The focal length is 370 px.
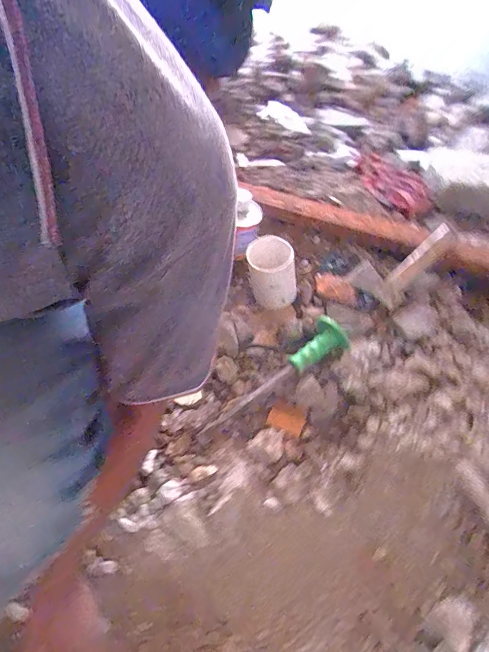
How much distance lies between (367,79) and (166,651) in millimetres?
1894

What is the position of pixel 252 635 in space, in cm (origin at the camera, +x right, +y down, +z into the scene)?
(1.0, 41.7, 50.4)

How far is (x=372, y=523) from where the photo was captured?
529 mm

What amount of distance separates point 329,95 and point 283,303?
48.36 inches

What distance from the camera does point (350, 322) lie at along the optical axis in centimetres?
68.1

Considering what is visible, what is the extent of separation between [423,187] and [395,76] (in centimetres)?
126.4

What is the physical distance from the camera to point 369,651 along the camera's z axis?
0.495 metres

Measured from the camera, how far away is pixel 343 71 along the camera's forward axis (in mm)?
1577

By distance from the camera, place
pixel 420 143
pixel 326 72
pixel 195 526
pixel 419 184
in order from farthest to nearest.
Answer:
1. pixel 326 72
2. pixel 420 143
3. pixel 419 184
4. pixel 195 526

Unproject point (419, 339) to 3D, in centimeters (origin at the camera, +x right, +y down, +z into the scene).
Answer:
(30.8, 2.3, 65.7)

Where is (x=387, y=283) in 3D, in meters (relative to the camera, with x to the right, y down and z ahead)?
(0.267, -0.080, 0.699)

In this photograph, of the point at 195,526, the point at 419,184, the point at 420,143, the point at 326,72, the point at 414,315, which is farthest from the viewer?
the point at 326,72

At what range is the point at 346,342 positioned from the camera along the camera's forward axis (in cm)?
59.9

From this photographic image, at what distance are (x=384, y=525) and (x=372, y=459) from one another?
8.8 centimetres

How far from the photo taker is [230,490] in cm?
51.5

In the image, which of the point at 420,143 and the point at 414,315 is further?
the point at 420,143

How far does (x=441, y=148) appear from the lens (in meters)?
1.185

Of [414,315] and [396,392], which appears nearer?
[396,392]

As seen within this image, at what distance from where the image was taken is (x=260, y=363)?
64.0 cm

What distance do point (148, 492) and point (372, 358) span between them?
41.8 centimetres

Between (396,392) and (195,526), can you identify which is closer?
(195,526)

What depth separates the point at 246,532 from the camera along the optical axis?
20.50 inches

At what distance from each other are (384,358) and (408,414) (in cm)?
10.7
